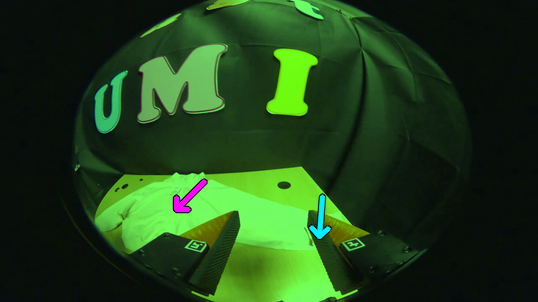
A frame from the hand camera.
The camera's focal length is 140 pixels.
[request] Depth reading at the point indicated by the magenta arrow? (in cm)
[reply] 34.0
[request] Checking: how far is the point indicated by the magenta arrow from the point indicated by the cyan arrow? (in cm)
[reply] 45.8
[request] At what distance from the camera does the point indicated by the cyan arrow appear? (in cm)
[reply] 9.1
